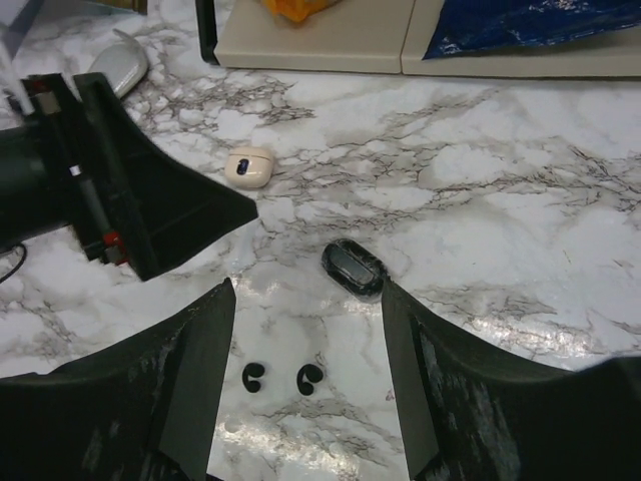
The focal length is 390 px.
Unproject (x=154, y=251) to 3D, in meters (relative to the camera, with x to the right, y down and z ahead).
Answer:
(-0.089, 0.004, 0.208)

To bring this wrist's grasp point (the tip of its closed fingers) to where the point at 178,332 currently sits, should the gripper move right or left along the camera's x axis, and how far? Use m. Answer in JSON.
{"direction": "left", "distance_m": 0.030}

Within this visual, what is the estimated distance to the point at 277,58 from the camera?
456 millimetres

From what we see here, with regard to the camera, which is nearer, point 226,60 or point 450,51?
point 450,51

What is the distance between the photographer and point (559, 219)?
0.34 m

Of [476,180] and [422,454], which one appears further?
[476,180]

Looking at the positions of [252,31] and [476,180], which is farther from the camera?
[252,31]

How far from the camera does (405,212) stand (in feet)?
1.25

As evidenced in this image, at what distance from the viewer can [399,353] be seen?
0.384ft

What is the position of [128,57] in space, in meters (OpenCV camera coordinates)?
(-0.267, -0.254, 0.535)

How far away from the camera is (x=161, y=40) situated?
554mm

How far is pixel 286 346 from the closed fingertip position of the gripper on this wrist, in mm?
238

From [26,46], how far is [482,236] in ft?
2.49

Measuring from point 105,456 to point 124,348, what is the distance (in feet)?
0.09

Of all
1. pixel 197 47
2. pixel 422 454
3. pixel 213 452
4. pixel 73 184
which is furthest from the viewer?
pixel 197 47

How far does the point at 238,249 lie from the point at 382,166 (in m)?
0.17

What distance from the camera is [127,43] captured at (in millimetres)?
549

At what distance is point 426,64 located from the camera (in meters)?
0.40

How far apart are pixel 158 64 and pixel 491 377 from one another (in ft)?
1.98

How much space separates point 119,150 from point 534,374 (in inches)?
7.37

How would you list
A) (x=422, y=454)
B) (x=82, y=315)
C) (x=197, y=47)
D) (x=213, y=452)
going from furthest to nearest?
(x=197, y=47) > (x=82, y=315) > (x=213, y=452) > (x=422, y=454)

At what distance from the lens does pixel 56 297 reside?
0.46 meters

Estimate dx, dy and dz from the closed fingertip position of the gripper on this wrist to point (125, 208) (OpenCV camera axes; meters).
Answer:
(-0.088, -0.036, 0.037)

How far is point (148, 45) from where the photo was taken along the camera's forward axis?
55.8cm

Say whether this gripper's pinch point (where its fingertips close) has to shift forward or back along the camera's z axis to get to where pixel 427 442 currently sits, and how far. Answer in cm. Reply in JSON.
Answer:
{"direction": "back", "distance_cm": 6.1}

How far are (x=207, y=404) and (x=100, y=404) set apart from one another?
0.06 m

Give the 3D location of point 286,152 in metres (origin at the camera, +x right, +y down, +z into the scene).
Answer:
(-0.040, -0.100, 0.439)
